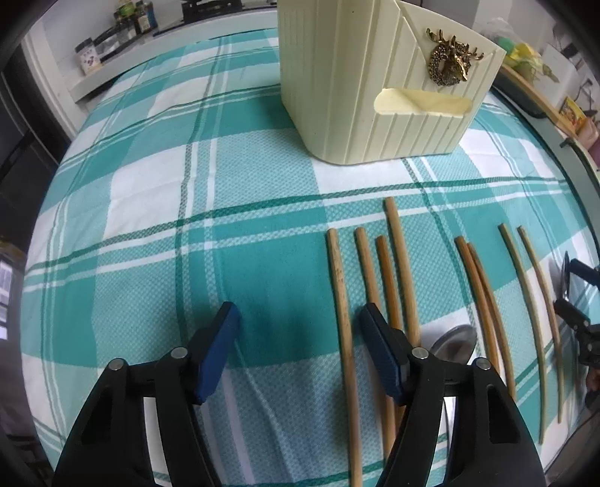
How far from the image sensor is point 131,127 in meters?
0.20

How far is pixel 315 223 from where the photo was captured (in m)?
0.14

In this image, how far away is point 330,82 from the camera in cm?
10.4

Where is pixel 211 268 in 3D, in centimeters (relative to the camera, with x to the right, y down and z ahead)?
(-5.1, 1.2, 12.9)

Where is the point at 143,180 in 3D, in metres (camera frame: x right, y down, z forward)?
(-0.131, -0.057, 0.159)

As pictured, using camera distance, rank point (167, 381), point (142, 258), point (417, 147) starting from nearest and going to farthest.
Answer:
point (167, 381) < point (142, 258) < point (417, 147)

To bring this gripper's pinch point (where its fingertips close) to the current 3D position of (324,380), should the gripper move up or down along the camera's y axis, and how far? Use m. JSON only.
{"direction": "down", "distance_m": 0.033}

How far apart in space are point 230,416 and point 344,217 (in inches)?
5.30

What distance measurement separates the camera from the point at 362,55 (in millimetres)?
82

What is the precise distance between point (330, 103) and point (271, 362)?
0.485 feet

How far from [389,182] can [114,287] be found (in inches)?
8.27

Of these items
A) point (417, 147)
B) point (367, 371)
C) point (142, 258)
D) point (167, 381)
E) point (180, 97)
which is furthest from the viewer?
point (180, 97)

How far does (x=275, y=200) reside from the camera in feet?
0.48

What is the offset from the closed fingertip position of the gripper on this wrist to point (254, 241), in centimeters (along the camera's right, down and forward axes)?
(-2.5, -3.9, 0.6)

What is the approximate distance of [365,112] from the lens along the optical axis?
0.385 ft

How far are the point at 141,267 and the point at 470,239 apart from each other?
0.764ft

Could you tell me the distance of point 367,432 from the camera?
9.1 cm

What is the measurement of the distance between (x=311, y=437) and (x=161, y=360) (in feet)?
0.28

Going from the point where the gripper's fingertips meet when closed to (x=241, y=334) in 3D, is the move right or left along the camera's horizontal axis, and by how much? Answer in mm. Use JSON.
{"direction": "left", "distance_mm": 30}

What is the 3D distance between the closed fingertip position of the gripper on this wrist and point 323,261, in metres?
0.03

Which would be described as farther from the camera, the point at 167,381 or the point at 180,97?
the point at 180,97

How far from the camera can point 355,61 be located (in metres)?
0.09

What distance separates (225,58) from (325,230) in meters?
0.35

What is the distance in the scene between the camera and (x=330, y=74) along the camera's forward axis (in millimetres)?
99

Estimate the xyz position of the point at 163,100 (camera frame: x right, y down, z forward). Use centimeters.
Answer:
(-17.6, -19.3, 21.9)

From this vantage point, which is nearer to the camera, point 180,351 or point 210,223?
point 180,351

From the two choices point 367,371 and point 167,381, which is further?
point 367,371
